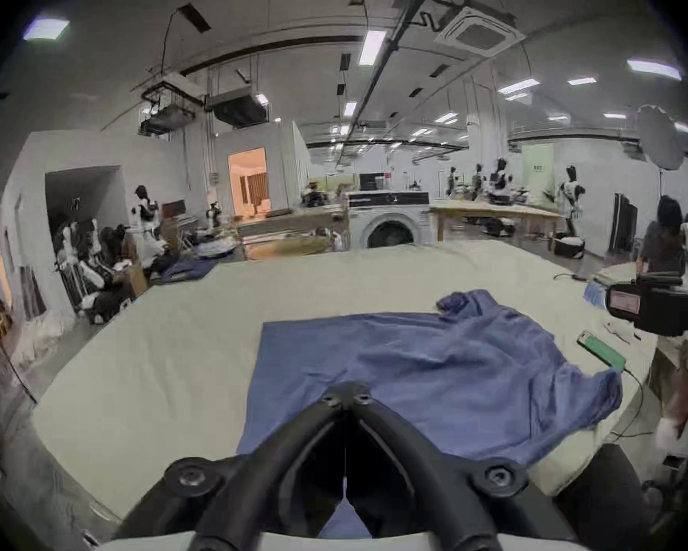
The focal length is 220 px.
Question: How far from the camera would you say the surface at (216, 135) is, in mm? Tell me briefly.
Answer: From where the picture was taken, the surface at (216, 135) is about 4810 millimetres away.

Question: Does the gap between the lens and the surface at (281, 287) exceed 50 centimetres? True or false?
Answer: True

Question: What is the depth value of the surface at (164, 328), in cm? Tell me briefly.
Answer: In this image, the depth of the surface at (164, 328) is roughly 48.7 centimetres.

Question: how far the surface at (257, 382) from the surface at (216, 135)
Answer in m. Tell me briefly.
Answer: The surface at (257, 382) and the surface at (216, 135) are 7.008 metres apart.

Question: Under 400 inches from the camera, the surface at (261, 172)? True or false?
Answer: True

